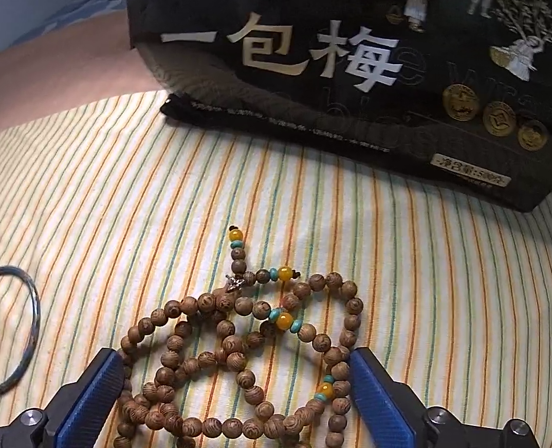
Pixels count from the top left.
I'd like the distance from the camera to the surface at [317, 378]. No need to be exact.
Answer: 10 centimeters
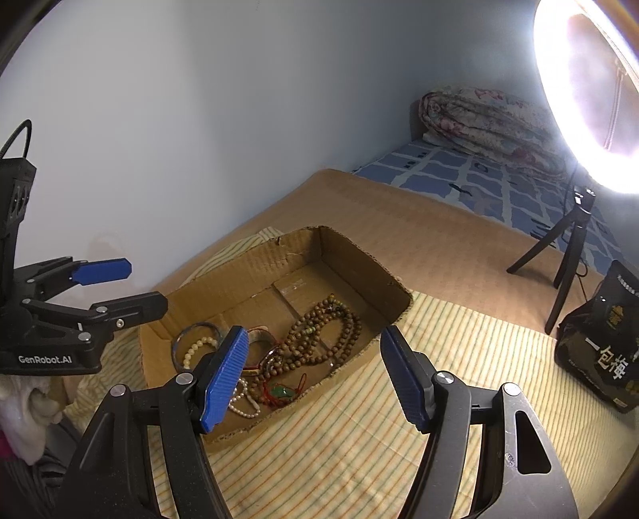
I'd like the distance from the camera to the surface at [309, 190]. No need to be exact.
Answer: 53 centimeters
